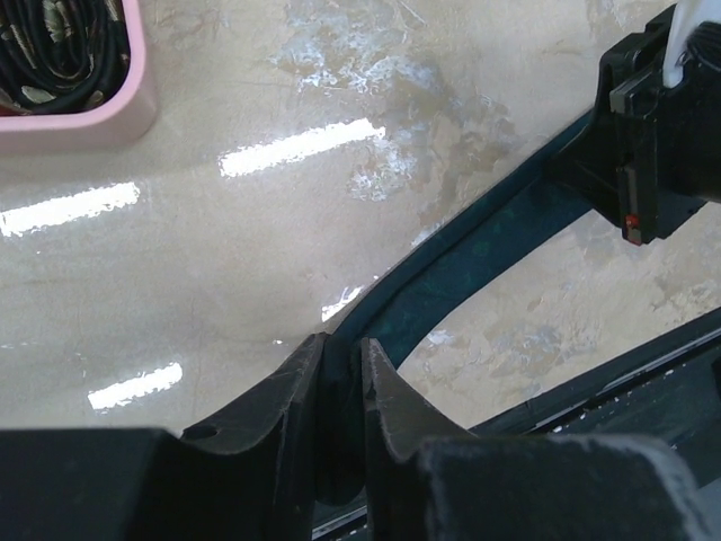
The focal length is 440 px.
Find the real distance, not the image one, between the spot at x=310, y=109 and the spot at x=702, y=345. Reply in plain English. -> Approximately 37.3 cm.
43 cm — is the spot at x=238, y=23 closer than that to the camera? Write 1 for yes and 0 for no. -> 1
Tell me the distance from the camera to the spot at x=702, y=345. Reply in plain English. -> The depth is 37.0 cm.
